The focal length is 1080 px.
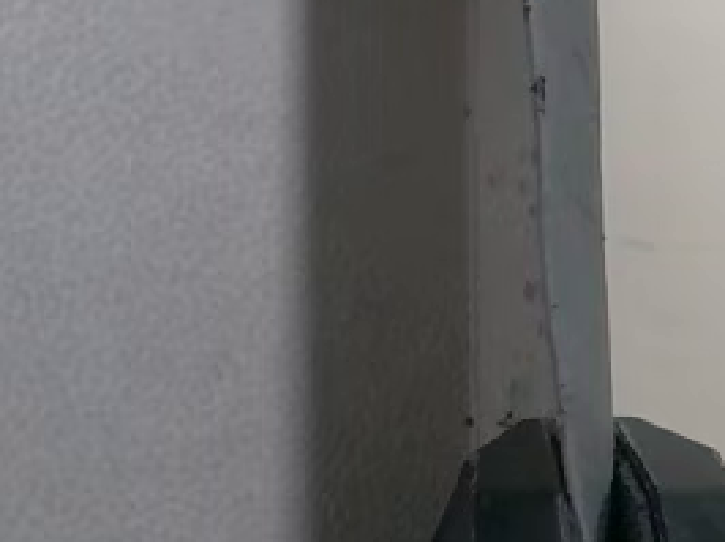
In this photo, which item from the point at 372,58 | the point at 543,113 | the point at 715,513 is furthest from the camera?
the point at 372,58

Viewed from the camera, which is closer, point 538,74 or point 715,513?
point 715,513

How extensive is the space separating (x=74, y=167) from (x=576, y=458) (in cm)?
5.9

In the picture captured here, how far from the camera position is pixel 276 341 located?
0.353 feet

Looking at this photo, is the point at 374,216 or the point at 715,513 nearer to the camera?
the point at 715,513

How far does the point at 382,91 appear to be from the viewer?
0.121 m

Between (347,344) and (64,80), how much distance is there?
0.040m

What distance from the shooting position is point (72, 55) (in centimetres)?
11.6

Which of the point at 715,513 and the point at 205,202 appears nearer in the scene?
the point at 715,513

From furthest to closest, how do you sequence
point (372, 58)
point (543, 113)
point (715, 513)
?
1. point (372, 58)
2. point (543, 113)
3. point (715, 513)

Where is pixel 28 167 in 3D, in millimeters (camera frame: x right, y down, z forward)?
(-32, -10, 110)

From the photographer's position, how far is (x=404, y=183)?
0.117 metres

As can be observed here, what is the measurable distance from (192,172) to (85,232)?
1.2 cm

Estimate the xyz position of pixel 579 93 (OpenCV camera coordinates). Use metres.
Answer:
(0.019, -0.016, 0.096)

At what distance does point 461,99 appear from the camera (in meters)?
0.121

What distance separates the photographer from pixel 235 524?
0.099 meters

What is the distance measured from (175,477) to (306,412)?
0.55 inches

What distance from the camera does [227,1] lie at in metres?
0.122

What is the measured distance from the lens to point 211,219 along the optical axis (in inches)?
4.40

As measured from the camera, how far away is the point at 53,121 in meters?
0.113

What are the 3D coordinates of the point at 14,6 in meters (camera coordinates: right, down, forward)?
(-0.035, -0.027, 0.117)

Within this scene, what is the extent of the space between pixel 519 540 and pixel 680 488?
1.2 cm

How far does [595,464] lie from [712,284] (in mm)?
49
